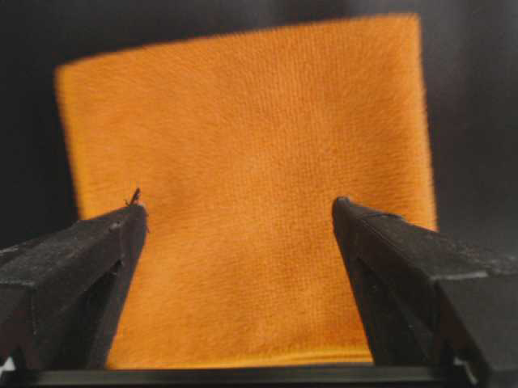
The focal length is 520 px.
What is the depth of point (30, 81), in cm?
23.5
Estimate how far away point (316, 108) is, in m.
0.210
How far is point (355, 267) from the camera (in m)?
0.139
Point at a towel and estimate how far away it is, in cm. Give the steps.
Location: (239, 132)
Edges: (80, 214), (431, 184)
Size in the image = sqrt((431 - 80)^2 + (214 - 184)^2) = 352 px
Physical size ≈ 15.0 cm
Depth = focal length * physical size / size in the image = 520 * 15.0 / 352 = 22.2 cm
